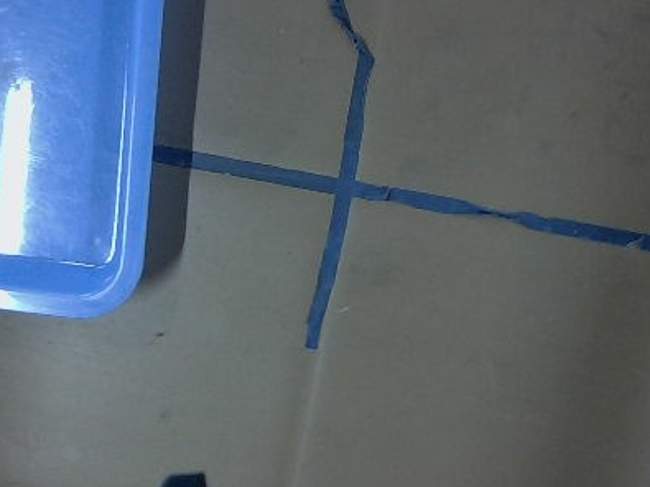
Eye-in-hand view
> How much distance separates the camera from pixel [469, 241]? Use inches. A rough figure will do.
I'd say 18 inches.
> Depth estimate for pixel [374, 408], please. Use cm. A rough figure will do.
Somewhere near 48 centimeters.
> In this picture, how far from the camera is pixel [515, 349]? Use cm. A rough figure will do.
I'd say 47 centimeters.
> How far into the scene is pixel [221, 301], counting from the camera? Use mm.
That's 471 millimeters.
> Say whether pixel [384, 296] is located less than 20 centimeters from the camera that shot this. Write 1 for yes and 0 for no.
0
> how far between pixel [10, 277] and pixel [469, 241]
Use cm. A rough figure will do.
I'd say 27 centimeters.
